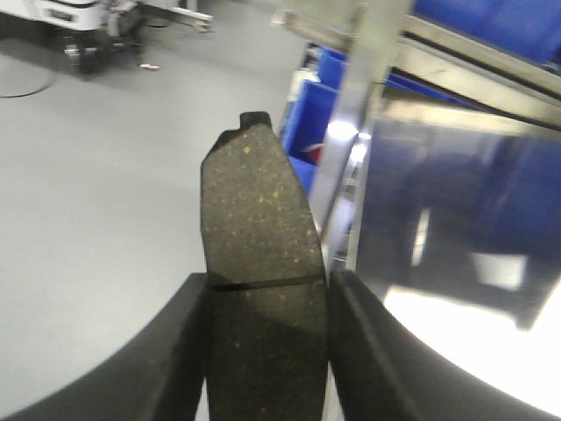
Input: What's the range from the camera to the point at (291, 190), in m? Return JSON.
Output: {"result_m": 0.127}
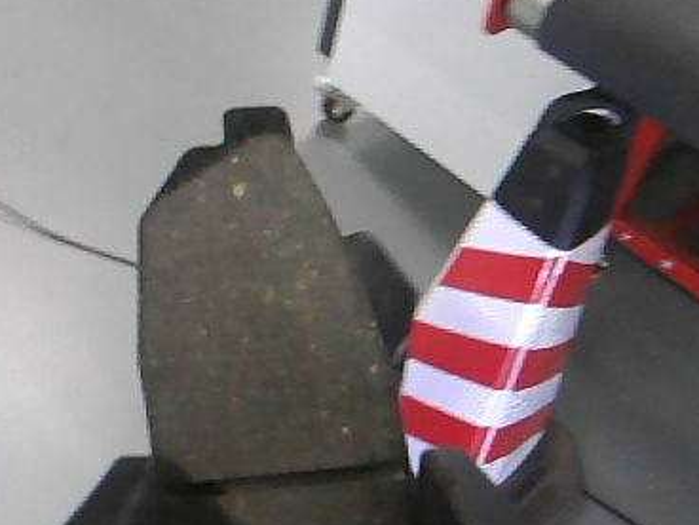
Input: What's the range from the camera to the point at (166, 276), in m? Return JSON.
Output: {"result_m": 0.131}
